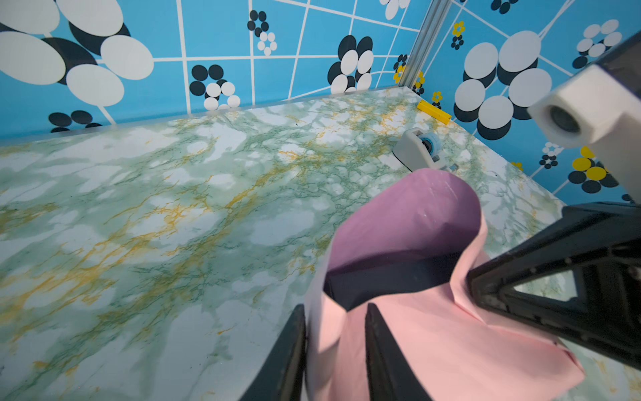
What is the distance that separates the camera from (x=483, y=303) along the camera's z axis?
5.13 inches

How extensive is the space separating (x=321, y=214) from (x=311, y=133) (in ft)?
0.575

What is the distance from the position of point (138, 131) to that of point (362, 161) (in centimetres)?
35.5

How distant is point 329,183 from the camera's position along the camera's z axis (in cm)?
35.9

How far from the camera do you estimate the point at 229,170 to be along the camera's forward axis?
327 millimetres

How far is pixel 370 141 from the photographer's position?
46.3 cm

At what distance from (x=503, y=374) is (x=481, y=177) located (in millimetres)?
448

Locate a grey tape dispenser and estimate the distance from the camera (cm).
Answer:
(422,146), 40.2 cm

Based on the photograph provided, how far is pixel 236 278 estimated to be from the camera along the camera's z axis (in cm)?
23.7

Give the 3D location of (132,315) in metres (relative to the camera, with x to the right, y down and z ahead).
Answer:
(-0.176, 0.105, 0.198)

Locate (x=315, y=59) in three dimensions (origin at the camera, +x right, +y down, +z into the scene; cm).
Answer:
(-3.5, -26.8, 50.2)

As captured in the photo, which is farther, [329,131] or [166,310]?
[329,131]

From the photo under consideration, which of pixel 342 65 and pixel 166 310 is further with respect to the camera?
pixel 342 65

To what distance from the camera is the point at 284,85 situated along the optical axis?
49.3 cm

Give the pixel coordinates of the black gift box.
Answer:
[382, 281]

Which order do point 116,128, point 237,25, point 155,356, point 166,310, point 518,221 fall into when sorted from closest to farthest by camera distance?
point 155,356
point 166,310
point 116,128
point 237,25
point 518,221

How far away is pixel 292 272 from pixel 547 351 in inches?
8.26

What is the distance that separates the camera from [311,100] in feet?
1.671

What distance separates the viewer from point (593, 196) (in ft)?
1.640
